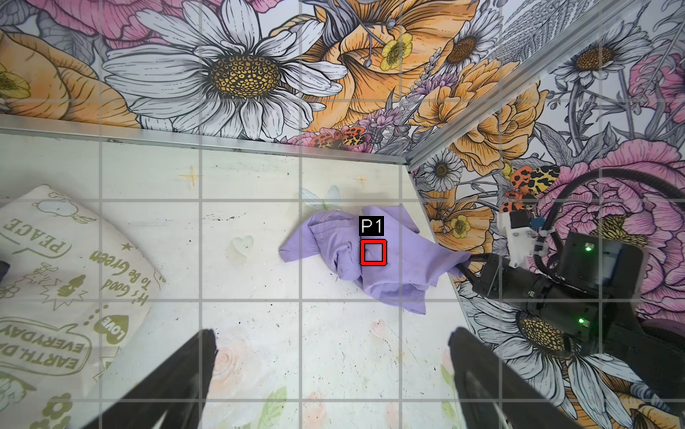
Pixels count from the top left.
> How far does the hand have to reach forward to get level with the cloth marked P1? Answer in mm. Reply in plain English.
The approach-axis offset between the TCP and the cloth marked P1 is 292 millimeters.
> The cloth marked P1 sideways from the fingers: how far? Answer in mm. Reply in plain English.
To be in line with the cloth marked P1, the fingertips should slide 77 millimeters to the right.
